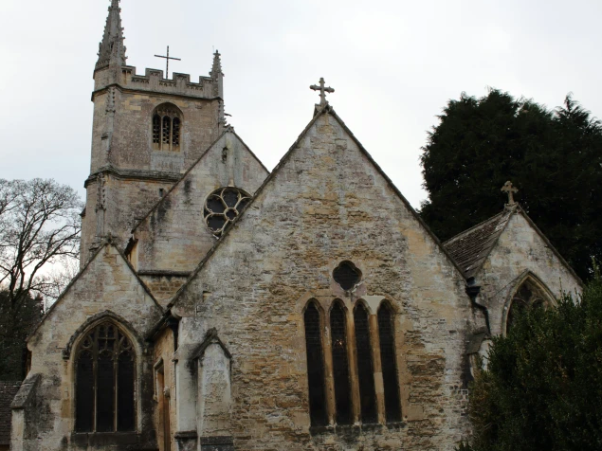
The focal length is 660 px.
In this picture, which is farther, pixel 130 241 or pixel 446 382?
pixel 130 241

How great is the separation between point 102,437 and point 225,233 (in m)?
5.65

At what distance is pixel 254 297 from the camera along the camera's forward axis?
14.0m

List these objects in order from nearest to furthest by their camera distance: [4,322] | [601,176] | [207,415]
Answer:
[207,415]
[601,176]
[4,322]

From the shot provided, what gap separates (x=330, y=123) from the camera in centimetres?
1601

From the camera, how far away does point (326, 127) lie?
1594 centimetres

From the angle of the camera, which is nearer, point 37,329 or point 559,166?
point 37,329

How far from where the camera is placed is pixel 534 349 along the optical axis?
37.2 ft

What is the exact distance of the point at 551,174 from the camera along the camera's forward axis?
27.6 m

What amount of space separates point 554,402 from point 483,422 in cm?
330

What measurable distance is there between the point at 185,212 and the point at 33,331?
6.85 meters

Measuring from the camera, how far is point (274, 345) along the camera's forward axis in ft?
45.4

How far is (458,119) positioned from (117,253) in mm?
20590

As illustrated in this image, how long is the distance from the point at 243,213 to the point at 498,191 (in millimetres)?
17138

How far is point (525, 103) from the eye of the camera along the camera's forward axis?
104ft

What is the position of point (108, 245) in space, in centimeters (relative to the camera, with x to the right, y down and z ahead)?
(-487, 51, 1652)

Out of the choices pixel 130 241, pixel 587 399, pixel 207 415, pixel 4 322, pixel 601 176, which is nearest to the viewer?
pixel 587 399

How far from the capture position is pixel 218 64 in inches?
1409

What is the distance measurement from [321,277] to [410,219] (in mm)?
2726

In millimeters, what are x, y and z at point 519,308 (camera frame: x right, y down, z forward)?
(5320, 2015, 16097)

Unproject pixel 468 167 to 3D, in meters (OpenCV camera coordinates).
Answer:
(7.73, -2.69, 30.46)

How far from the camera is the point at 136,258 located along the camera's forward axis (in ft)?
66.3

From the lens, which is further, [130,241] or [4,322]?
[4,322]
